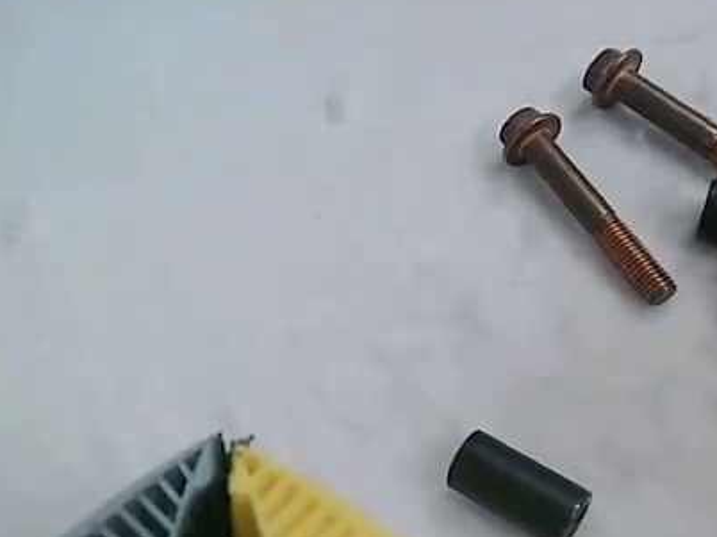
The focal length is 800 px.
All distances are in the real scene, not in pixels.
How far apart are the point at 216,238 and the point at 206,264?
1.1 centimetres

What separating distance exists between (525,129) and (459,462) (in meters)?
0.106

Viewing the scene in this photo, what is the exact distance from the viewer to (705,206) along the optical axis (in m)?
0.232

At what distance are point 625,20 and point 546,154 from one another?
0.060 metres

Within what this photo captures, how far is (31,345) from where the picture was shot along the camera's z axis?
285mm

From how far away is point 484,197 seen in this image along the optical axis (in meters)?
0.263

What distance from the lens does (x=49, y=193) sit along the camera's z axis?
0.318 m

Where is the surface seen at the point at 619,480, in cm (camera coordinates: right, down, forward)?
(6.7, 5.5, 21.3)

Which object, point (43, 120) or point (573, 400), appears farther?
point (43, 120)

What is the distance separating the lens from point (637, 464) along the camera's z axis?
0.701 feet

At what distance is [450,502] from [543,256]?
7.9 centimetres

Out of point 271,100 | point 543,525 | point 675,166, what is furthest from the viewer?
point 271,100

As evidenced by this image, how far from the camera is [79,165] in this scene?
321 mm

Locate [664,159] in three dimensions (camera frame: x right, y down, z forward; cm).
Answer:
(9.0, -3.2, 25.2)

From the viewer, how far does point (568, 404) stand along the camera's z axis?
225 mm

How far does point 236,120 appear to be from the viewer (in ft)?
1.009

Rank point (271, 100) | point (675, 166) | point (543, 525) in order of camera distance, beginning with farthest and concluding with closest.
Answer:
point (271, 100) > point (675, 166) > point (543, 525)

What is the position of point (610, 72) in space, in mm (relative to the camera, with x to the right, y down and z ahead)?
(76, -59, 260)

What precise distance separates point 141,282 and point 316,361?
0.251 ft

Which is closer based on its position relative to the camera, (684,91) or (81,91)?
(684,91)

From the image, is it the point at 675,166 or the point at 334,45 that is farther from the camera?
the point at 334,45

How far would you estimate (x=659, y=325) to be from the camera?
0.229m

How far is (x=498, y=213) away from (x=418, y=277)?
32 mm
